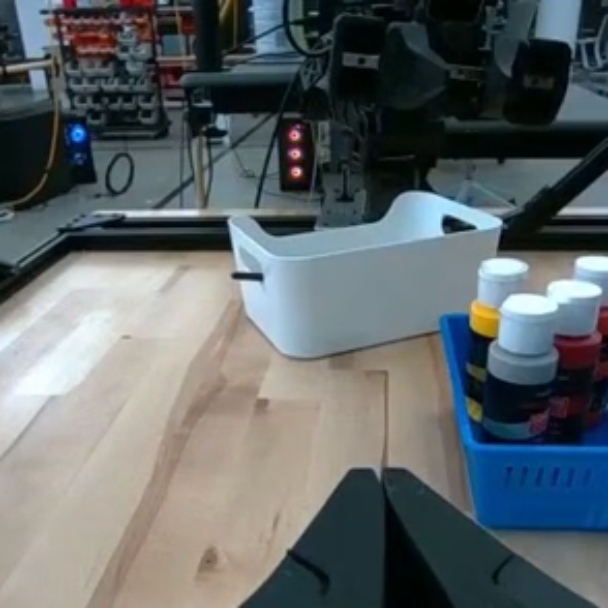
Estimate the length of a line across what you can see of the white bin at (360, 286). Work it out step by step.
Physical size ≈ 19.4 cm
Edges: (242, 292), (488, 257)
Size in pixels = √((488 - 242)² + (292 - 257)²) = 248 px
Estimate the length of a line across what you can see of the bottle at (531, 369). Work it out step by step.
Physical size ≈ 3.2 cm
Edges: (489, 364), (555, 373)
Size in pixels = √((555 - 489)² + (373 - 364)²) = 67 px
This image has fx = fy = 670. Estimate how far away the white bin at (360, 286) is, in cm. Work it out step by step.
Depth = focal length · physical size / size in pixels = 670 · 19.4 / 248 = 52.4 cm
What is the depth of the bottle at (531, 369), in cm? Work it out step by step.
Depth = focal length · physical size / size in pixels = 670 · 3.2 / 67 = 32.0 cm
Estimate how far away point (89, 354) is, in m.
0.524
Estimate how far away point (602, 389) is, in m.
0.392
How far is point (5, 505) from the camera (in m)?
0.360
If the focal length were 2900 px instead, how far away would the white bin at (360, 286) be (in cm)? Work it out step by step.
Depth = focal length · physical size / size in pixels = 2900 · 19.4 / 248 = 226.9 cm
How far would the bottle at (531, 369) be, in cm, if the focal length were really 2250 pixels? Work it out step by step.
Depth = focal length · physical size / size in pixels = 2250 · 3.2 / 67 = 107.5 cm
